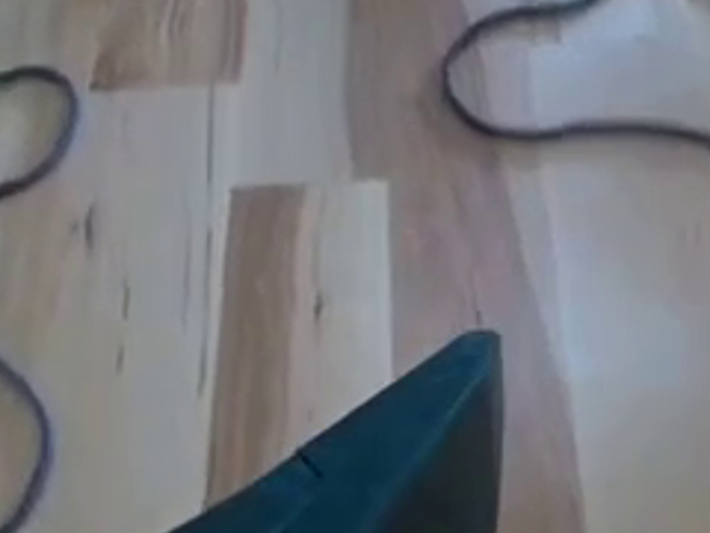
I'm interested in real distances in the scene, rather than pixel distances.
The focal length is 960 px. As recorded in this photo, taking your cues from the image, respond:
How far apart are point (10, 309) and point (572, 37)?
17.6cm

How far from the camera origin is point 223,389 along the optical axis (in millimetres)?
256

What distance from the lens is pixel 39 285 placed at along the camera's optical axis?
0.279 m

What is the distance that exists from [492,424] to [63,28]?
0.269 meters

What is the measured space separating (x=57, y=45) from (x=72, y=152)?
1.72 inches

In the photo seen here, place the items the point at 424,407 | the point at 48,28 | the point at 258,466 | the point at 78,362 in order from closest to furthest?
the point at 424,407 → the point at 258,466 → the point at 78,362 → the point at 48,28

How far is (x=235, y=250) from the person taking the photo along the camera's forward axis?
27.6 centimetres

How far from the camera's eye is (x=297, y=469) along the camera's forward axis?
0.074m

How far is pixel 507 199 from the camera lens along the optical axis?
0.271 m

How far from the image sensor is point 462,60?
11.78 inches

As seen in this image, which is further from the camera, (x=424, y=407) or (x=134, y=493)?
(x=134, y=493)

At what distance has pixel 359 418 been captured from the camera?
0.082 metres

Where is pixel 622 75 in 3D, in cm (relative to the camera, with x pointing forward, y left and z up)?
(28.8, -8.3, 5.9)

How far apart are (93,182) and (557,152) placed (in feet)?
0.429

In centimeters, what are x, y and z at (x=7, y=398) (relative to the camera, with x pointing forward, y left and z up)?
(26.4, 8.1, -3.1)

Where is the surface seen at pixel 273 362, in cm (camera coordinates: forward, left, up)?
(25.8, 1.8, -2.4)

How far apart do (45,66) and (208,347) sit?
11.4 centimetres

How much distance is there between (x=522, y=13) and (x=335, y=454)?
25.6cm

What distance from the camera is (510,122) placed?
28.5 centimetres

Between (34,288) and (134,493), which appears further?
(34,288)

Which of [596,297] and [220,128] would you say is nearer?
[596,297]

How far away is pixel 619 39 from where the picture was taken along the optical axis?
0.295m

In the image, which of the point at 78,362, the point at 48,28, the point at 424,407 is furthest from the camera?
the point at 48,28
